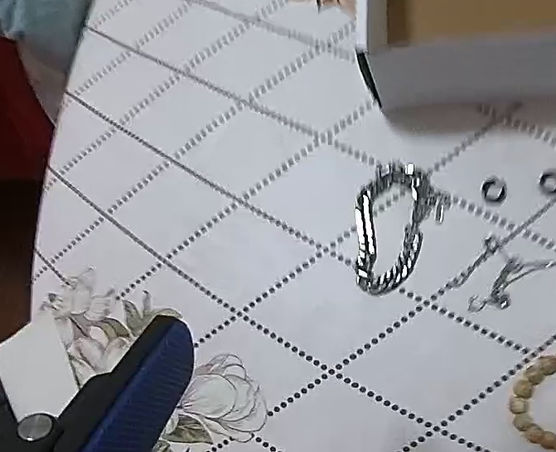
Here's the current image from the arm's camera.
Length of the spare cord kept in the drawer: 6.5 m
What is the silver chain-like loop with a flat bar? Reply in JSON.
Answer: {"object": "bracelet"}
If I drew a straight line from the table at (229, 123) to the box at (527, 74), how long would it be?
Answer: 18.9cm
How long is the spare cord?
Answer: The spare cord is 6.5 m long.
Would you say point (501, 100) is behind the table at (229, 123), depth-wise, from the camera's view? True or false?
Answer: false
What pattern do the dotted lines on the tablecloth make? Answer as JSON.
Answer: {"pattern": "diamond grid"}
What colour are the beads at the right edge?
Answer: The beads are tan.
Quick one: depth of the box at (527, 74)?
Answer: 23.3cm
